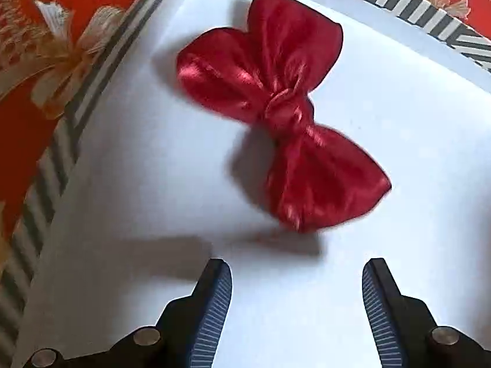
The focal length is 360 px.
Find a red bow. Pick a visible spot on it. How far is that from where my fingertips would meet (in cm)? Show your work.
Where the fingertips would meet: pixel (298, 269), depth ≈ 13.1 cm
Red bow: pixel (257, 74), depth ≈ 13.8 cm
Ahead = object depth − fingertip depth = 13.8 − 13.1 = 0.7 cm
Right of the fingertips ≈ -1.6 cm
Down from the fingertips ≈ -7.5 cm
Distance = √(ahead² + right² + down²) = √(0.7² + (-1.6)² + (-7.5)²) = 7.7 cm
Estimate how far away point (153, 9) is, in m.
0.134
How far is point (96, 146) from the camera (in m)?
0.128
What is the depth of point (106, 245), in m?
0.125
